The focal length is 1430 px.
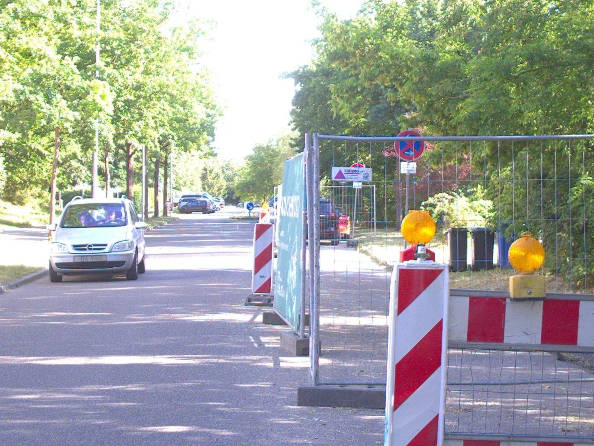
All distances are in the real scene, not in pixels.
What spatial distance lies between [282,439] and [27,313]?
35.5 ft

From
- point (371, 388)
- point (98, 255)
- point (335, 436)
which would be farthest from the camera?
point (98, 255)

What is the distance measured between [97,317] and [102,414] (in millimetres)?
8303

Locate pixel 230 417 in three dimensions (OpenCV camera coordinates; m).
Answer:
(-0.46, 1.35, 9.92)

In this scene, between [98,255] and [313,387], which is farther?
[98,255]

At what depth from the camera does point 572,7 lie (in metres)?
18.9

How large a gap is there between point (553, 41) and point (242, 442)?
1119 centimetres

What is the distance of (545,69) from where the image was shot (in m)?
18.5

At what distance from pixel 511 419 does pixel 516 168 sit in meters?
16.7

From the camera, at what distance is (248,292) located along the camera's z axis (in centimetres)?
2300

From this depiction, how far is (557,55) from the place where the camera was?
15961 mm

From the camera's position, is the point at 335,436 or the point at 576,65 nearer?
the point at 335,436

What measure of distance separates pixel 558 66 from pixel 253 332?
182 inches

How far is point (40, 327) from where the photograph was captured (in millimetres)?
17121

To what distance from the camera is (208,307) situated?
64.5 feet

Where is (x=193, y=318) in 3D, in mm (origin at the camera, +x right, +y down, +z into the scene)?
(-1327, 1211, 18211)

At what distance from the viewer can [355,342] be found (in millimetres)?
15484

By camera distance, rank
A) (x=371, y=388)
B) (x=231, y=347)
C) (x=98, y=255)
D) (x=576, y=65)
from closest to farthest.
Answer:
(x=371, y=388) → (x=231, y=347) → (x=576, y=65) → (x=98, y=255)

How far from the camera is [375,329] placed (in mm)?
17144

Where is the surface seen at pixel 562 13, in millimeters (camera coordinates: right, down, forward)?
(3570, -2793, 19164)

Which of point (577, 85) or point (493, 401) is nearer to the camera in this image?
point (493, 401)

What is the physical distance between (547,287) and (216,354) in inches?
372

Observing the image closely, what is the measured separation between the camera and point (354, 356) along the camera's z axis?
46.0ft
